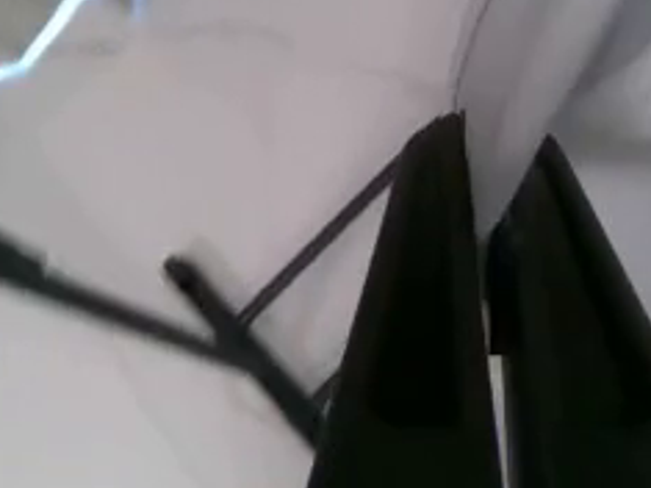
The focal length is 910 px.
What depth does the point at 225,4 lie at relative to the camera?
1.324 meters

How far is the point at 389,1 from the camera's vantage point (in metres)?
1.239

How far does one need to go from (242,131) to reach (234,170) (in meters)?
0.057

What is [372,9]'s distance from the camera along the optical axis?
124.3 cm

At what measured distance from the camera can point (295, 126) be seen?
122.4cm

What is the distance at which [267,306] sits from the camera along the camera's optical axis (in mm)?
1154

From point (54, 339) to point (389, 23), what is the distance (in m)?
0.617

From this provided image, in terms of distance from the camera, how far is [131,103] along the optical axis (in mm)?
1319

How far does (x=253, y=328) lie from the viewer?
1.152 m

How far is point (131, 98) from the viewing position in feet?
4.332

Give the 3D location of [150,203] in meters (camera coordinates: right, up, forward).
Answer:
(-0.235, 0.057, 1.255)

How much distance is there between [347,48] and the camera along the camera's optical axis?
48.64 inches

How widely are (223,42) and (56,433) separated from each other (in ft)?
1.882

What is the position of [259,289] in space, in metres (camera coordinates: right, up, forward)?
(-0.081, -0.057, 1.165)

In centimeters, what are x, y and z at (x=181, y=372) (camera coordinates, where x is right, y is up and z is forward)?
(-17.6, -15.9, 116.1)
